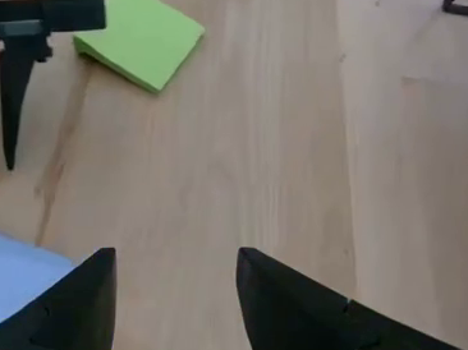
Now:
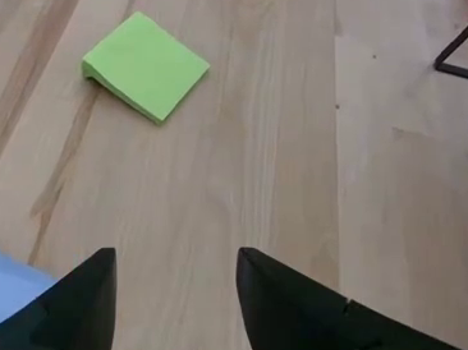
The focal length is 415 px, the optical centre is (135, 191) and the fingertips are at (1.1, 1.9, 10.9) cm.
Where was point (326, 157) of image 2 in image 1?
[333, 112]
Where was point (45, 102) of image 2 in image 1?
[39, 82]
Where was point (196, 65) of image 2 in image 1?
[191, 31]
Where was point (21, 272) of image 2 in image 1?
[28, 255]
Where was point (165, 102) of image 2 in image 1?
[162, 72]
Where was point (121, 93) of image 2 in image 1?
[117, 66]
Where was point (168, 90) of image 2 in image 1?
[163, 58]
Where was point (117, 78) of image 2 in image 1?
[110, 52]
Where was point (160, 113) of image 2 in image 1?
[157, 82]
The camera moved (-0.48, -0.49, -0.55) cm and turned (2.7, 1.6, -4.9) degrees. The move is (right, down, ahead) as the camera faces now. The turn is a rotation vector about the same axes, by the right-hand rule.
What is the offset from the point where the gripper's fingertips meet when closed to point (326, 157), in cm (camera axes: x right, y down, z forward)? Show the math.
Same point in image 1: (333, 112)
Lens distortion: small
Without the rotation = (333, 112) rotated by (-2.7, -1.6, 4.9) degrees = (323, 149)
Parallax in y = 149 - 157 = -8 px, too small to triangulate
Depth ≈ 31.0 cm
Right of the camera = (x - centre x) * depth / focal length = (326 - 135) * 31.0 / 415 = 14.3 cm
Down from the camera = (y - centre y) * depth / focal length = (157 - 191) * 31.0 / 415 = -2.5 cm
Offset = (right, down, depth) - fingertips = (14.3, -2.5, 31.0) - (1.1, 1.9, 10.9) = (13.2, -4.4, 20.1) cm
Between the fingers? no
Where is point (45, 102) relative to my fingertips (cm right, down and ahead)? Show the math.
Same point in image 1: (39, 82)
Lens distortion: small
Without the rotation = (39, 82) rotated by (-2.7, -1.6, 4.9) degrees = (37, 94)
Parallax in x = 37 - 45 = -8 px, too small to triangulate
Depth ≈ 30.5 cm
Right of the camera = (x - centre x) * depth / focal length = (45 - 135) * 30.5 / 415 = -6.6 cm
Down from the camera = (y - centre y) * depth / focal length = (102 - 191) * 30.5 / 415 = -6.5 cm
Offset = (right, down, depth) - fingertips = (-6.6, -6.5, 30.5) - (1.1, 1.9, 10.9) = (-7.7, -8.4, 19.6) cm
Between the fingers? no
